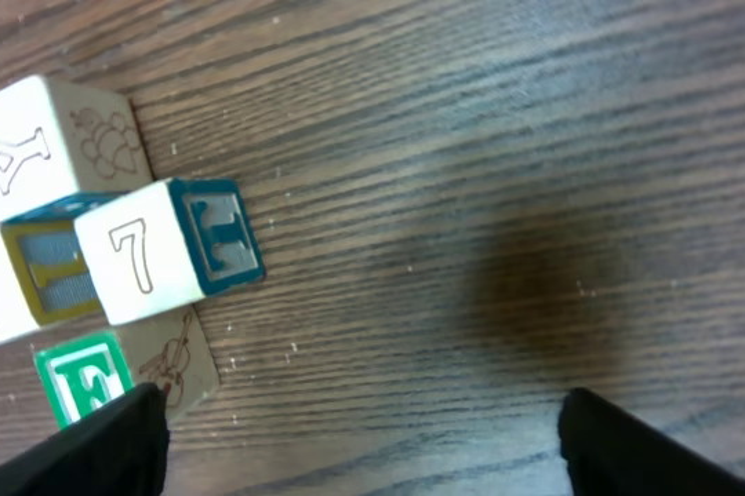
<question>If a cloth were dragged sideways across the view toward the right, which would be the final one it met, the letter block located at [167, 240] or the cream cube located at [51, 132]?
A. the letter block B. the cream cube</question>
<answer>A.</answer>
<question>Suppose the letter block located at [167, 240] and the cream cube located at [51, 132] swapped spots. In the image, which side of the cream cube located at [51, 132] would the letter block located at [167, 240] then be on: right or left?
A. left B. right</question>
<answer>A.</answer>
